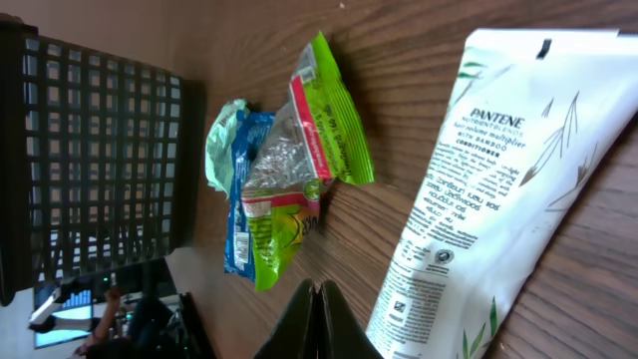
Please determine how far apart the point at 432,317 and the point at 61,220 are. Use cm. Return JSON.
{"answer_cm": 55.5}

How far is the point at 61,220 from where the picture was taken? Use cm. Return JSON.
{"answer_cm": 48.5}

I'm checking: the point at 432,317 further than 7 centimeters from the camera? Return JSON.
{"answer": true}

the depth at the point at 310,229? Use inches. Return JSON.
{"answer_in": 11.5}

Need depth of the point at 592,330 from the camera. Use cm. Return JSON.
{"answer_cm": 12.7}

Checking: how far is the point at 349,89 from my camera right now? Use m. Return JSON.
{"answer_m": 0.253}

